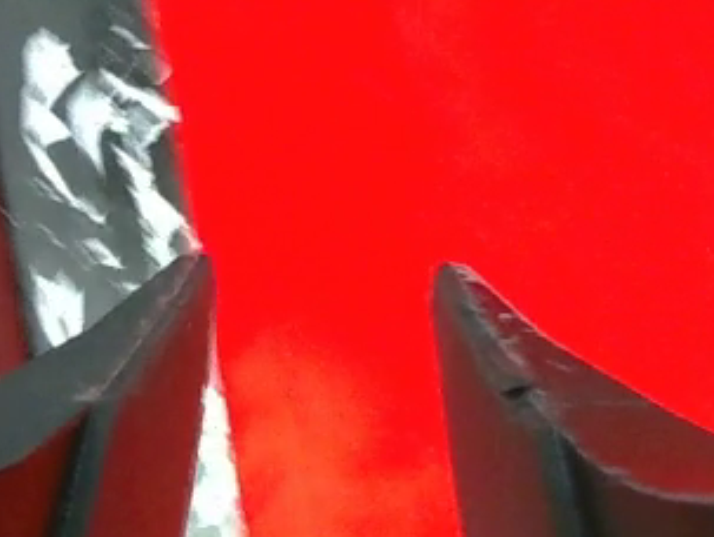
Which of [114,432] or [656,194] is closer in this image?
[114,432]

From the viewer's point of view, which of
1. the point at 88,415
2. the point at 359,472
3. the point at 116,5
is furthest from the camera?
the point at 359,472

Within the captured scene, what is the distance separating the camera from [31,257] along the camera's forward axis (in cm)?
20.5

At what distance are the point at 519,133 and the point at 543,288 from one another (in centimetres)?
3.4

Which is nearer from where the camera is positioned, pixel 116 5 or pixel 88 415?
pixel 88 415

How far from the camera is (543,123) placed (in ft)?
0.64

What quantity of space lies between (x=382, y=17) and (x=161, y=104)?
0.05 meters

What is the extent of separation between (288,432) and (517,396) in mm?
123

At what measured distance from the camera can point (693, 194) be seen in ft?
0.64

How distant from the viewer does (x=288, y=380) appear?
209mm

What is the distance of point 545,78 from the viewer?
192 millimetres

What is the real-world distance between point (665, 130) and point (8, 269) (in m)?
0.15

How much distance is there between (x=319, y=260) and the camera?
0.665 ft

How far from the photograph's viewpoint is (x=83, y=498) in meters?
0.08

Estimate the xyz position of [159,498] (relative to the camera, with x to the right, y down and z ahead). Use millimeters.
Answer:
(-24, 27, 113)

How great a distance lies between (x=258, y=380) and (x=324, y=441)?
20mm

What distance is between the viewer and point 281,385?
209 mm

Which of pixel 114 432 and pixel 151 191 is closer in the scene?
pixel 114 432

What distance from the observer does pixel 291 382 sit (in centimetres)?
20.9

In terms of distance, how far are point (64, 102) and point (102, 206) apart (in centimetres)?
2.4

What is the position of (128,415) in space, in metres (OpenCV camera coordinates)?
(-0.023, 0.015, 0.095)

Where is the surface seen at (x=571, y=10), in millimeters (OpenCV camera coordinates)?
(45, -54, 189)

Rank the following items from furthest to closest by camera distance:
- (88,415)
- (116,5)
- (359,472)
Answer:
(359,472) → (116,5) → (88,415)
